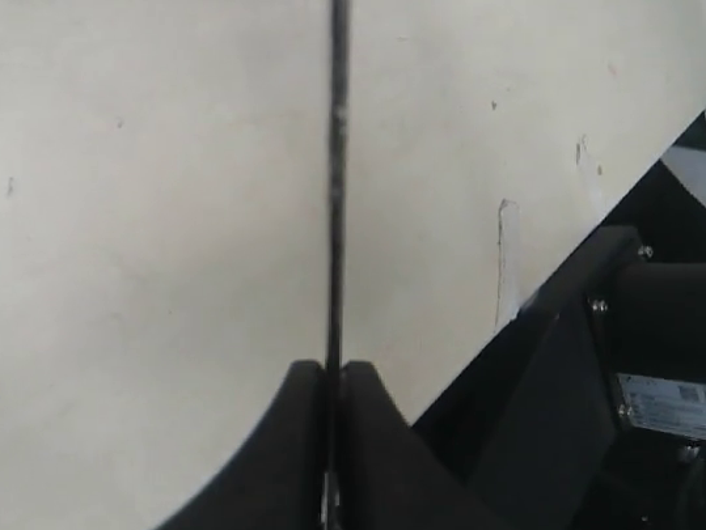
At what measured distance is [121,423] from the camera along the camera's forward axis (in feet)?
0.650

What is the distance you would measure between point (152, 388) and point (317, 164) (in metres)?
0.108

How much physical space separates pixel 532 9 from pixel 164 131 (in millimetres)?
273

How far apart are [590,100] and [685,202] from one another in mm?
597

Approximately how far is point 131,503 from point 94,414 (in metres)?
0.031

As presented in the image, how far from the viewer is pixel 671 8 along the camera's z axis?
1.860ft

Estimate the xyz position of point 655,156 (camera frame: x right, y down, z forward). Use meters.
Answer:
(0.241, -0.087, 0.525)

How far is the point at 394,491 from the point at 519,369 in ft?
0.963

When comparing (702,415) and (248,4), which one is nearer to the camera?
(248,4)

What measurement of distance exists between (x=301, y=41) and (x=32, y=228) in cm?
13.0

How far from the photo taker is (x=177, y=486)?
21.2cm

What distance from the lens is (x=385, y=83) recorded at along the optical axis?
29.1 centimetres

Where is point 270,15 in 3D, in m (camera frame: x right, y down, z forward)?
(-0.032, -0.096, 0.243)

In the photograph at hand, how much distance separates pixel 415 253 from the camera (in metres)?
0.302

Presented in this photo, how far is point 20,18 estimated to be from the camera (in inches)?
7.05

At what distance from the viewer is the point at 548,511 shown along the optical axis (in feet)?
1.273

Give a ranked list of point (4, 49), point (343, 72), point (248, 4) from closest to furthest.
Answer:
point (4, 49) < point (248, 4) < point (343, 72)

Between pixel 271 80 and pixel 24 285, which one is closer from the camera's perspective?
pixel 24 285

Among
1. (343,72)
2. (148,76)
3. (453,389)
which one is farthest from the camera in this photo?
(453,389)

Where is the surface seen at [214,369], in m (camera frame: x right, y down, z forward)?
(-0.048, 0.036, 0.222)

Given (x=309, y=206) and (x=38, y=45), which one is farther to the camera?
(x=309, y=206)

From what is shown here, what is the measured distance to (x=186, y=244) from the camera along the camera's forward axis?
215 mm

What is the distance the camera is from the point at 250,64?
0.775ft
